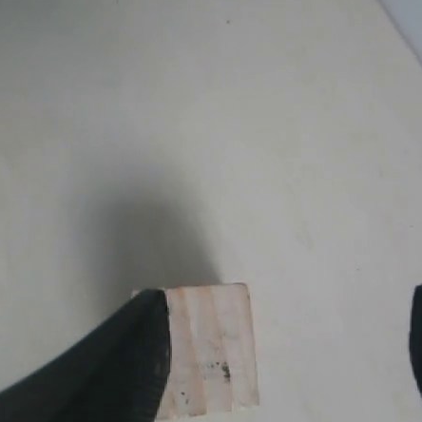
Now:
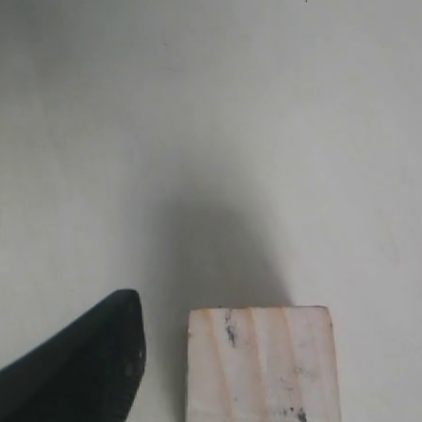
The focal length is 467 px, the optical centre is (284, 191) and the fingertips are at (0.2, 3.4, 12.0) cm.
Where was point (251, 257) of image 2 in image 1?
[184, 245]
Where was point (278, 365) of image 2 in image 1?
[206, 330]
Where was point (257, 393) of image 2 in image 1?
[189, 352]
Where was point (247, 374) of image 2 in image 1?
[181, 339]
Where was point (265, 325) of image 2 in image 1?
[195, 300]
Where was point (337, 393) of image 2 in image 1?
[254, 349]
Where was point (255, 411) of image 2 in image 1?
[187, 365]
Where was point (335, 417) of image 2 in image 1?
[251, 367]
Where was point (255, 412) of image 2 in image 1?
[187, 367]
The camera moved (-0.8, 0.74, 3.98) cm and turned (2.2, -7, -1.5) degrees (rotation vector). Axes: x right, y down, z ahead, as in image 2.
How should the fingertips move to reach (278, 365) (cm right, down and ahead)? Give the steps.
Same point in image 1: (206, 330)
Lens distortion: small
Corrected for the turn = (206, 330) rotated by (-2.2, 7, 1.5) degrees = (259, 346)
Shift in x = 259 - 278 = -19 px
Pixels from centre = 259 - 284 = -25 px
Depth = (focal length · move right - pixels from centre · move ahead) / shift = (467 · (-0.8) - (-25) · 3.98) / (-19) = (-373.6 - (-99.5)) / (-19) = -274.1 / (-19) = 14.4 cm
Right of the camera = (x - centre x) · depth / focal length = (278 - 284) · 14.4 / 467 = -0.2 cm
Down from the camera = (y - centre y) · depth / focal length = (365 - 191) · 14.4 / 467 = 5.4 cm
From the fingertips = (right, down, depth) - fingertips = (-0.2, 5.4, 14.4) - (0.2, 3.4, 12.0) = (-0.4, 2.0, 2.4) cm
Is that point where the fingertips would close? no
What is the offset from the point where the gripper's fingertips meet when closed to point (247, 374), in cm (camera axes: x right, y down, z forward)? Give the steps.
Same point in image 1: (181, 339)
Lens distortion: small
Corrected for the turn = (181, 339) rotated by (-2.2, 7, 1.5) degrees = (235, 354)
Shift in y = 354 - 374 = -20 px
Pixels from centre = 354 - 191 = 163 px
Depth = (focal length · move down - pixels from centre · move ahead) / shift = (467 · 0.74 - 163 · 3.98) / (-20) = (345.58 - 648.74) / (-20) = -303.16 / (-20) = 15.2 cm
Right of the camera = (x - centre x) · depth / focal length = (247 - 284) · 15.2 / 467 = -1.2 cm
Down from the camera = (y - centre y) · depth / focal length = (374 - 191) · 15.2 / 467 = 6.0 cm
From the fingertips = (right, down, depth) - fingertips = (-1.2, 6.0, 15.2) - (0.2, 3.4, 12.0) = (-1.4, 2.6, 3.2) cm
Is that point where the fingertips would close? no
